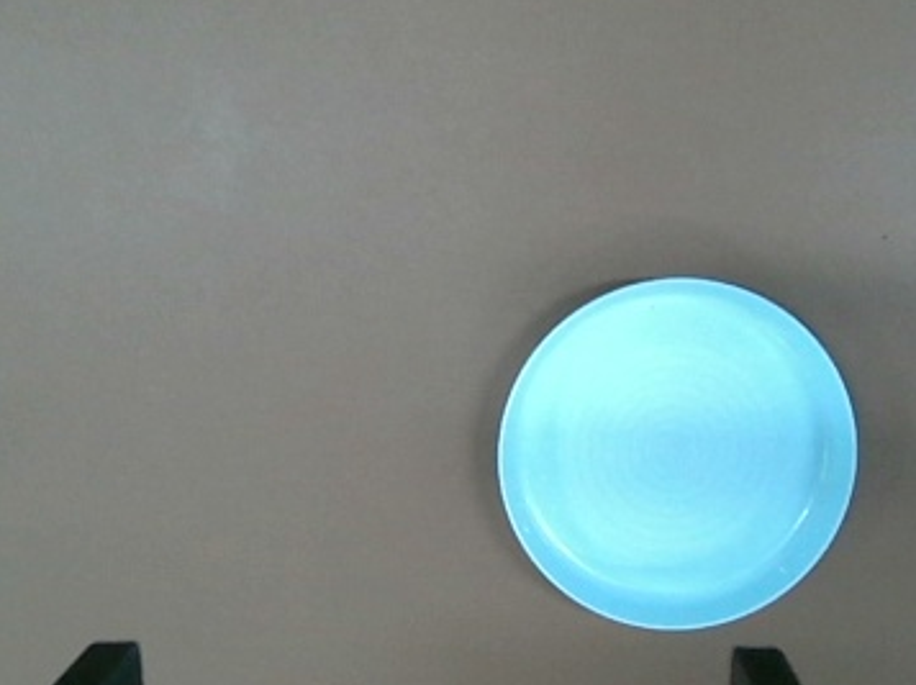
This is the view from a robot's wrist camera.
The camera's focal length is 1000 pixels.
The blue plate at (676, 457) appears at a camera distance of 0.528 meters.
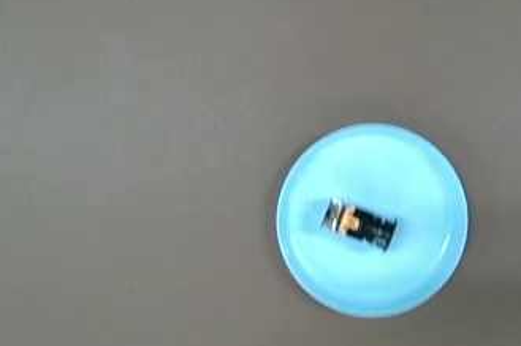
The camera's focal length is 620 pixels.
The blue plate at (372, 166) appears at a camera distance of 0.606 meters.
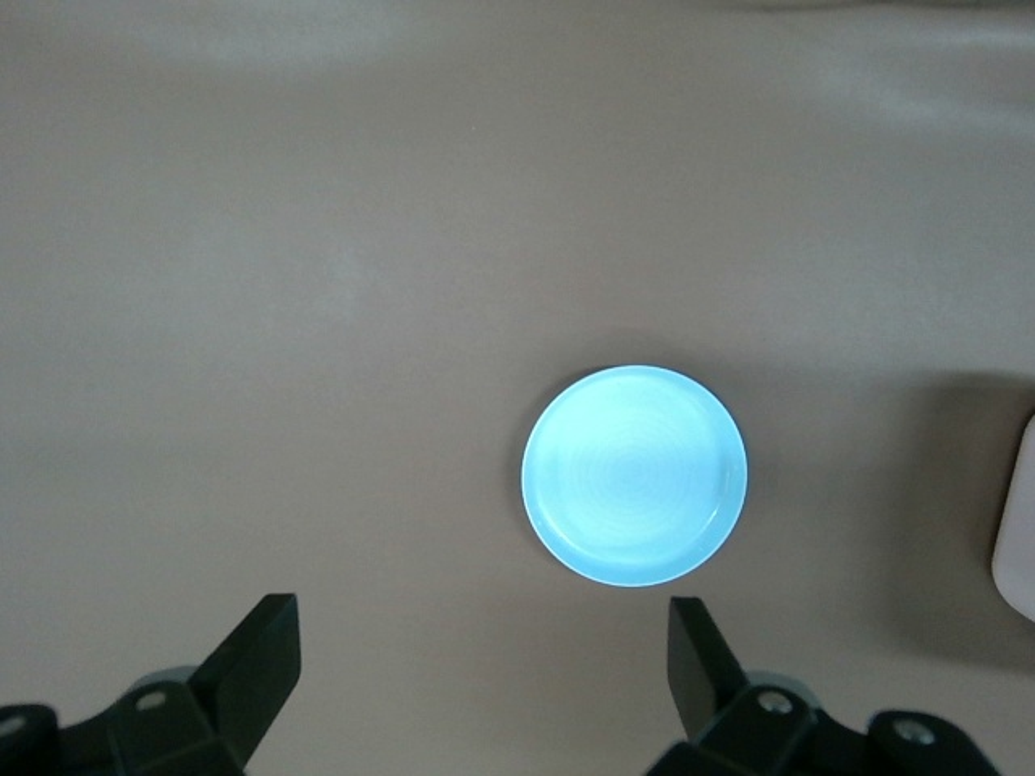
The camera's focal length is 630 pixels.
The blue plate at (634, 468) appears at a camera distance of 0.528 meters.
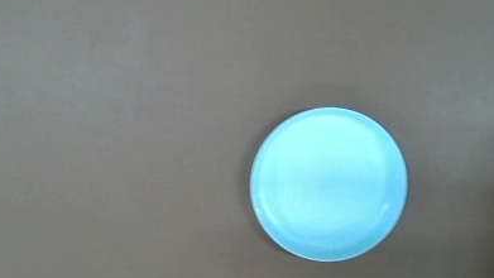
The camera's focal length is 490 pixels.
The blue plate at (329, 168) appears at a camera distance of 0.597 meters.
